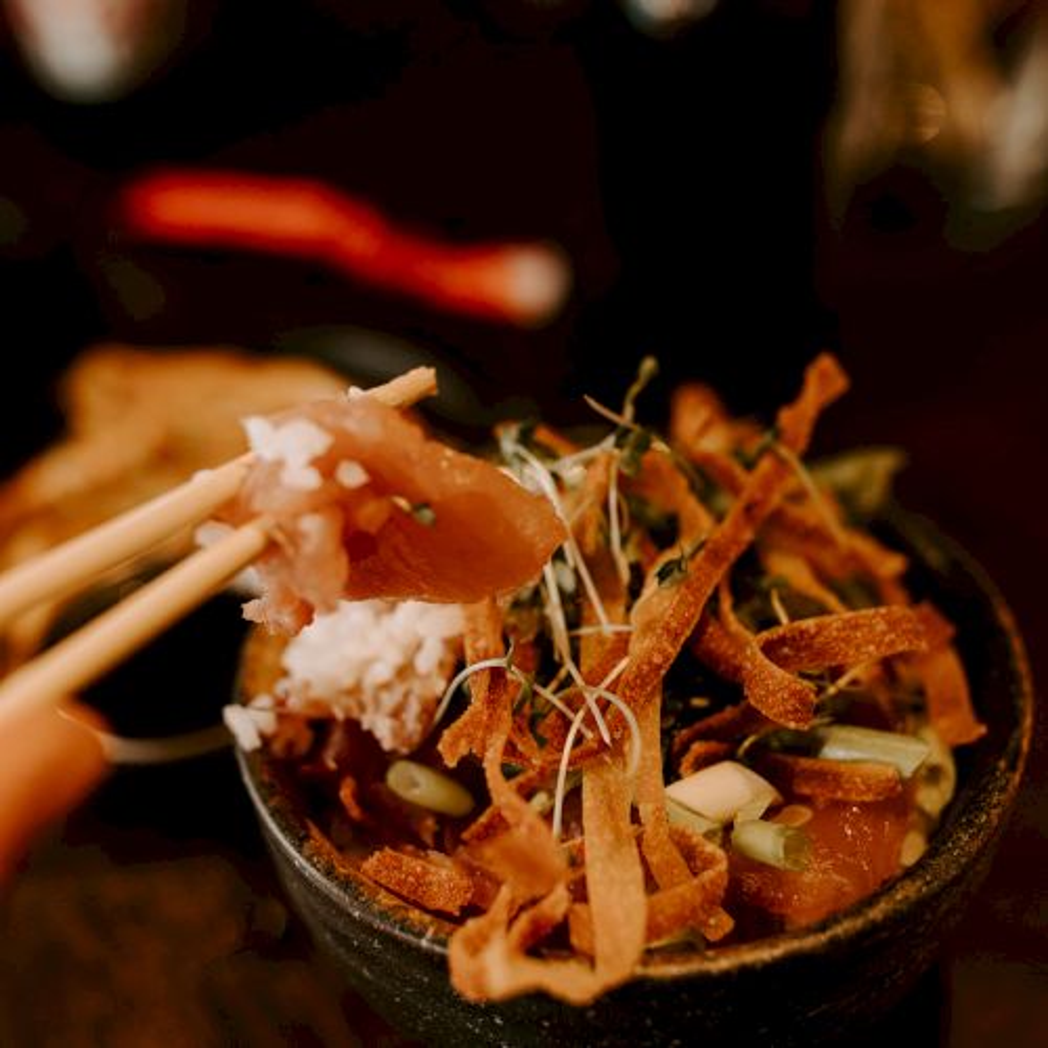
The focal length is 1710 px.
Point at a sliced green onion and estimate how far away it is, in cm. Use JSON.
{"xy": [872, 747], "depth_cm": 28.3}
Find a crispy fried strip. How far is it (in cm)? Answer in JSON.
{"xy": [722, 543], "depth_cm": 29.3}
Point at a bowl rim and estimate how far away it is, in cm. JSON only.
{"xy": [745, 954], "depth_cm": 24.2}
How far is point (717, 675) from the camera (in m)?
0.289
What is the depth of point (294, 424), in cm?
24.8
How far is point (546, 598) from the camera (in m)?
0.294
